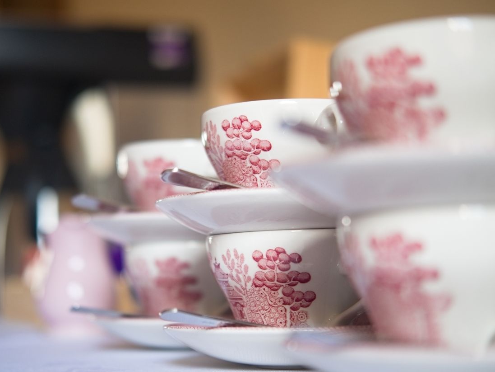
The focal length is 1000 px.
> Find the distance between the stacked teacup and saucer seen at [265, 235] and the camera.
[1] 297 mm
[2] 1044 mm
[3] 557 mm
[3]
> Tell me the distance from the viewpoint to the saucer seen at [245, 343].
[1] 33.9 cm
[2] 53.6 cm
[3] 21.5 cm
[2]
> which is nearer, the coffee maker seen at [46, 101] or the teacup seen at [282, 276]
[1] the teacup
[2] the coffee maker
[1]
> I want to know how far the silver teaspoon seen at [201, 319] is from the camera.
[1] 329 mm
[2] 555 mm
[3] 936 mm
[2]
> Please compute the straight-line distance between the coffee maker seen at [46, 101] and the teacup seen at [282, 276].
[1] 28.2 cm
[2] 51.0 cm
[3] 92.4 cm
[3]
